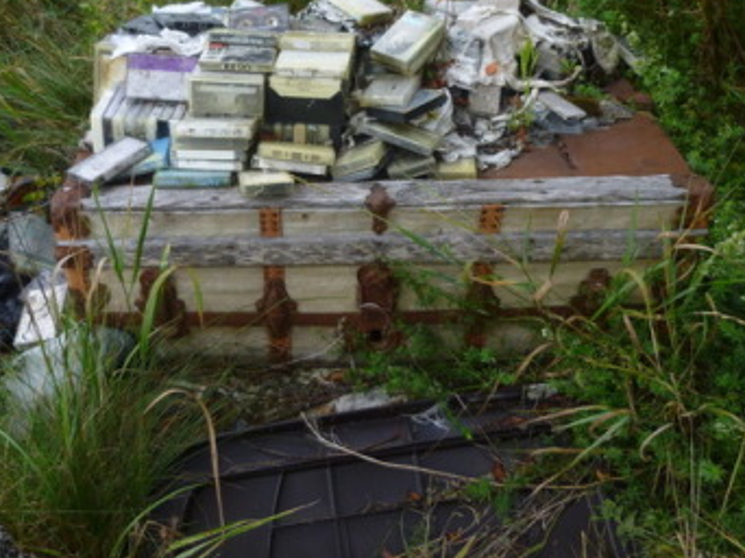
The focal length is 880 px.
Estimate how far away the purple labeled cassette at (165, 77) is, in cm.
280.7
